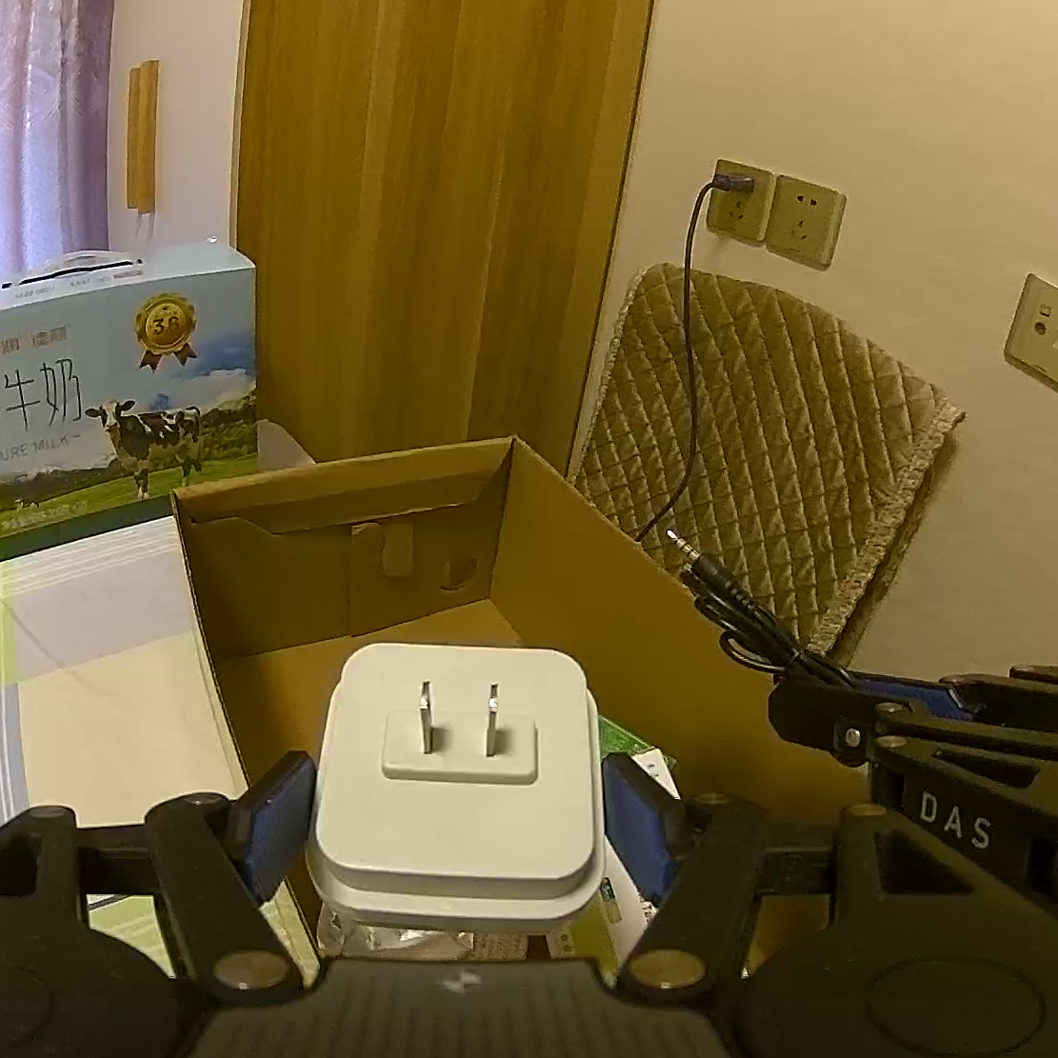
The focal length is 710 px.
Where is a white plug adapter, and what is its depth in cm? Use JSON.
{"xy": [457, 808], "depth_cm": 12.9}
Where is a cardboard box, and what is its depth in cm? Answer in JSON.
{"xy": [87, 387], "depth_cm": 45.1}
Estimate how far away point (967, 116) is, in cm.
42.3
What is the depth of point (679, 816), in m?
0.10
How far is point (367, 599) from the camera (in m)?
0.45
